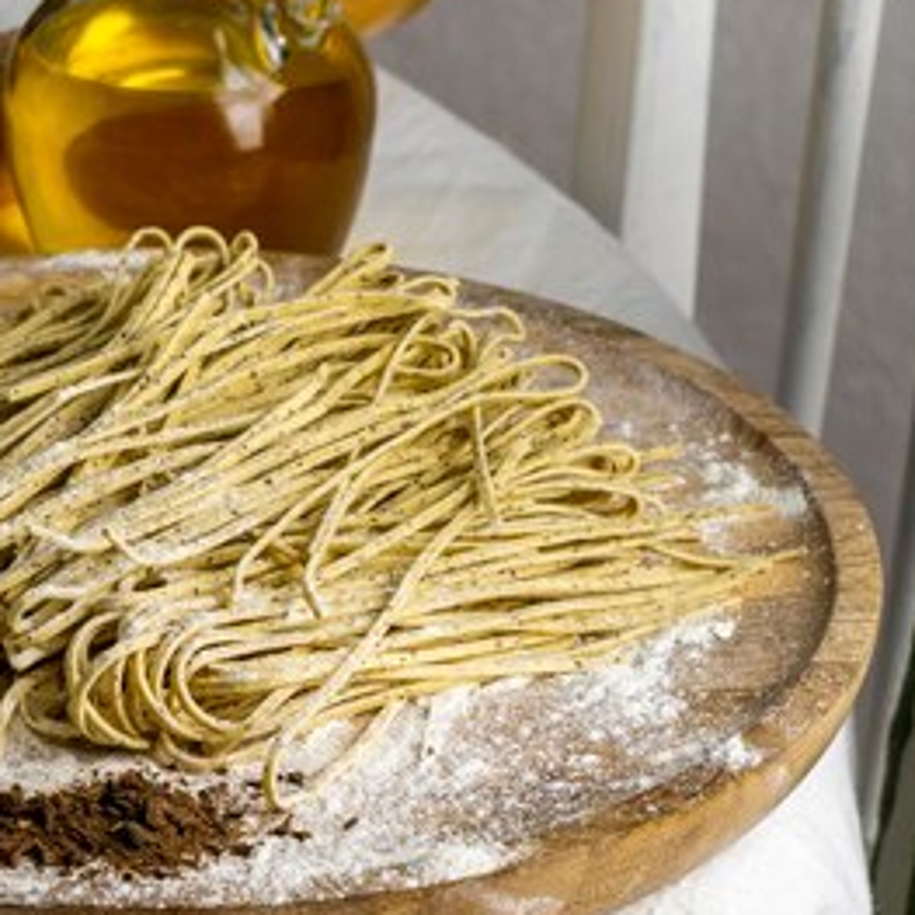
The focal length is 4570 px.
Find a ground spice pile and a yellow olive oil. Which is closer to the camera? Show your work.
Ground spice pile: pixel (85, 822), depth ≈ 101.5 cm
Yellow olive oil: pixel (186, 120), depth ≈ 125.7 cm
Depths: 101.5 < 125.7
Closer to the camera: ground spice pile
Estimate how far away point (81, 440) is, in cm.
111.8
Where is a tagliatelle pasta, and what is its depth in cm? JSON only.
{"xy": [179, 502], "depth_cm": 110.1}
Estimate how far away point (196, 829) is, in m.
1.02
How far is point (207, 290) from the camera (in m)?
1.18
